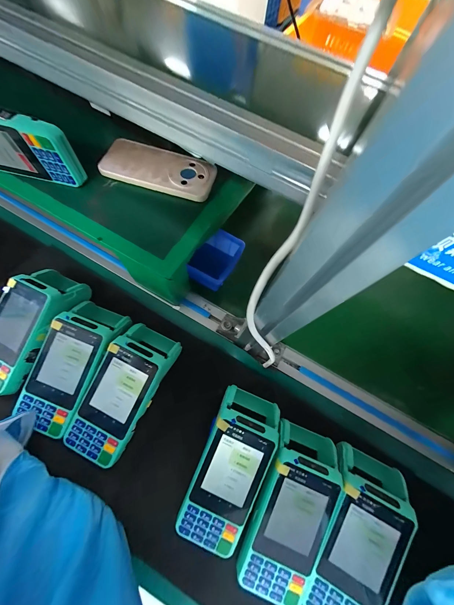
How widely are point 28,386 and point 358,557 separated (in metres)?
0.431

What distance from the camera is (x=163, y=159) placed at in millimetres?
340

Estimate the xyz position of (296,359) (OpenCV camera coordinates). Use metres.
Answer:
(0.119, 0.098, 0.360)

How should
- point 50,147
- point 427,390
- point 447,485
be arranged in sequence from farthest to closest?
point 427,390, point 447,485, point 50,147

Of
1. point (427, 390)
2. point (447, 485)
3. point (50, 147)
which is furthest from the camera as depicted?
point (427, 390)

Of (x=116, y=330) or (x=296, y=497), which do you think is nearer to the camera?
(x=296, y=497)

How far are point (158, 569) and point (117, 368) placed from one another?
0.232m

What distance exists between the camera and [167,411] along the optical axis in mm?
309

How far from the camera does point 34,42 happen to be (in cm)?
24.5

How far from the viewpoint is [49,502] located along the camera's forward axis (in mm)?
195

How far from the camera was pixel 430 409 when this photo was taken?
1.189 ft

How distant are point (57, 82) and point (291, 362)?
0.505 m

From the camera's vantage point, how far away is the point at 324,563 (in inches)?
9.20

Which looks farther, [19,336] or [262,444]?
[19,336]

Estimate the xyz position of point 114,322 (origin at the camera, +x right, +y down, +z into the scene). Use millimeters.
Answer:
(-160, 29, 305)

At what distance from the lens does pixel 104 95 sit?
262mm

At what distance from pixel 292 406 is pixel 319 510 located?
11.0cm

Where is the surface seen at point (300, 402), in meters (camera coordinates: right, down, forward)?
(0.110, 0.150, 0.316)

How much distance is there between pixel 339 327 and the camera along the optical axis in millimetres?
448

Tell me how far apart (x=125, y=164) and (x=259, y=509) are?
49.5cm

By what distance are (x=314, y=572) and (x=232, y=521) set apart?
0.103 meters

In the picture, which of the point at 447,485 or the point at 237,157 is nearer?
the point at 237,157

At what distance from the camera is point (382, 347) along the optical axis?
1.350 feet
